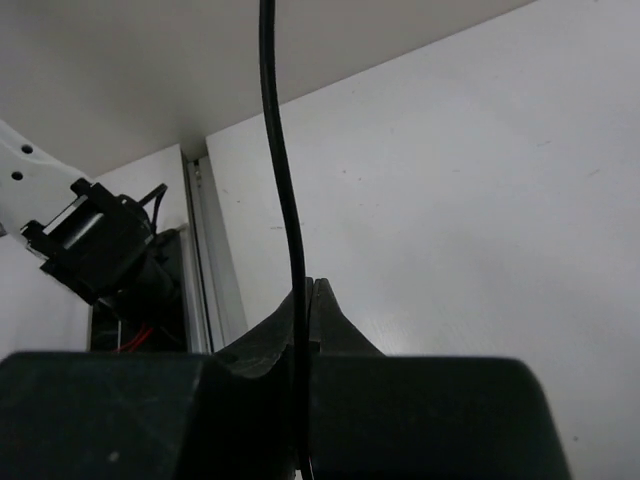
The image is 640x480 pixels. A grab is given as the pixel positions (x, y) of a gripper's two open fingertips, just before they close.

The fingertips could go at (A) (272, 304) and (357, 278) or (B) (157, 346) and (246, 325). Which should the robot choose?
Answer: A

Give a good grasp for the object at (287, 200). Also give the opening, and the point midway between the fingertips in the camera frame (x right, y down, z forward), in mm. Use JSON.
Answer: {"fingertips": [[252, 251], [348, 228]], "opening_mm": 44, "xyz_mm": [-13, 1, 171]}

